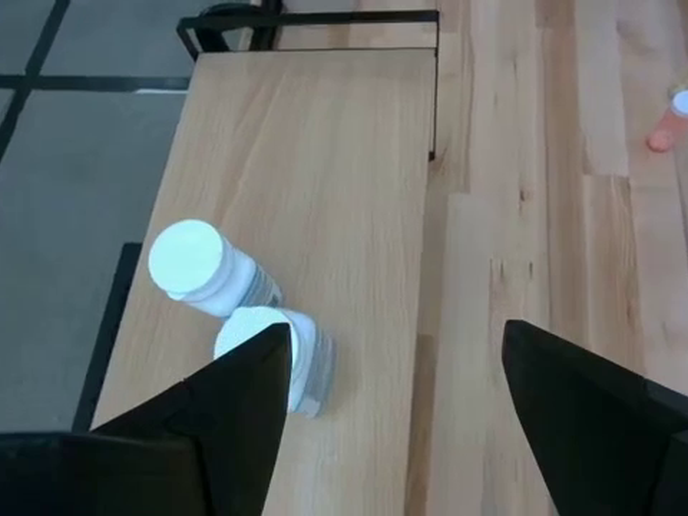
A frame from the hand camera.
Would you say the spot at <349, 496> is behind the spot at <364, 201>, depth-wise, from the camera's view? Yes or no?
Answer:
No
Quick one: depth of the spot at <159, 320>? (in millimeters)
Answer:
310 millimetres
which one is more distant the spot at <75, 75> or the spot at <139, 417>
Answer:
The spot at <75, 75>
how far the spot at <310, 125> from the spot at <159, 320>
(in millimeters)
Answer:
176 millimetres
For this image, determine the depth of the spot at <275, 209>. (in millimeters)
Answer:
328 millimetres
